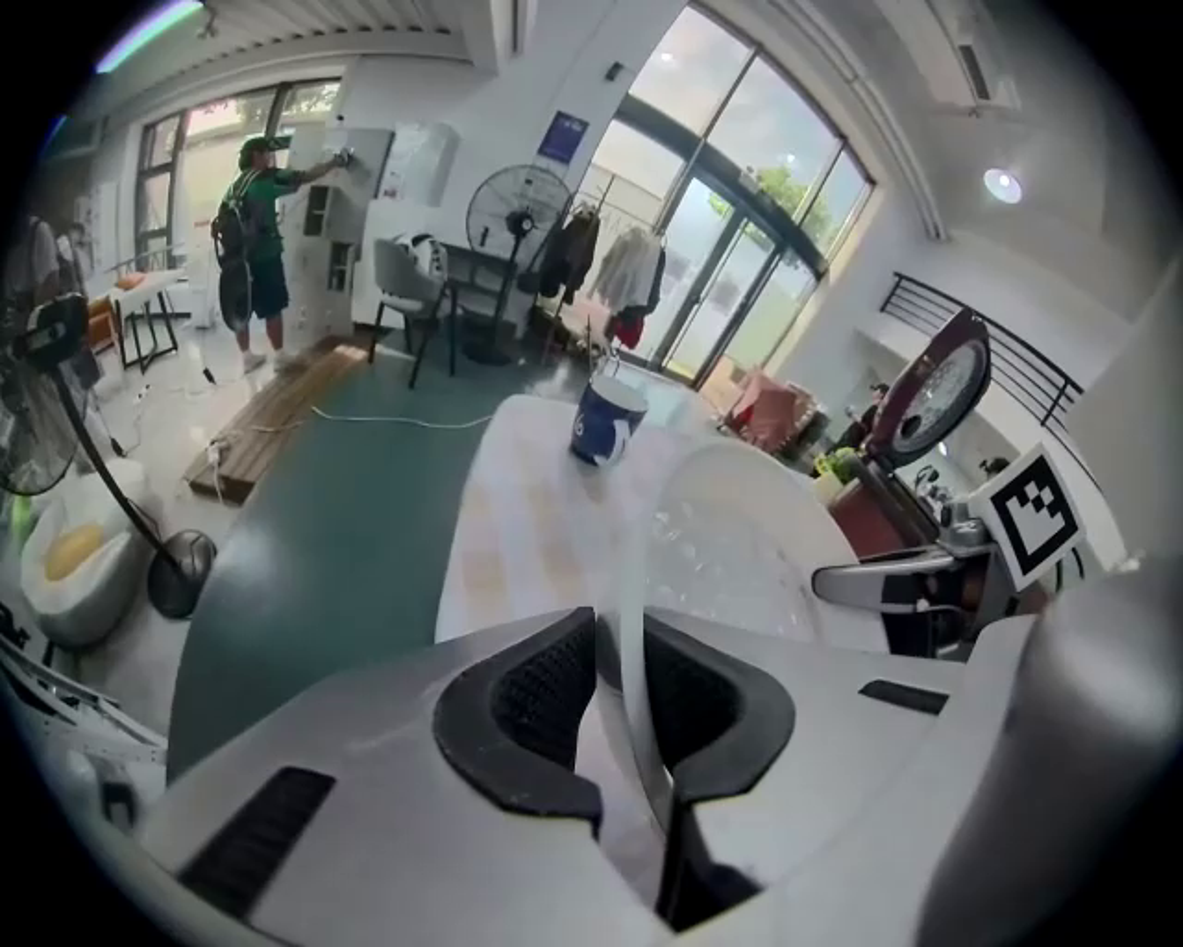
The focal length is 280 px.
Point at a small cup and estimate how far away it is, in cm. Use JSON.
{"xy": [610, 413], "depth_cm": 29.2}
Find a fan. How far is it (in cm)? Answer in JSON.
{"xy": [514, 219], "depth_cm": 144.3}
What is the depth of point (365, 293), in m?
1.603
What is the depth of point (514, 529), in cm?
23.4
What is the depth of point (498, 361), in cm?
206.0
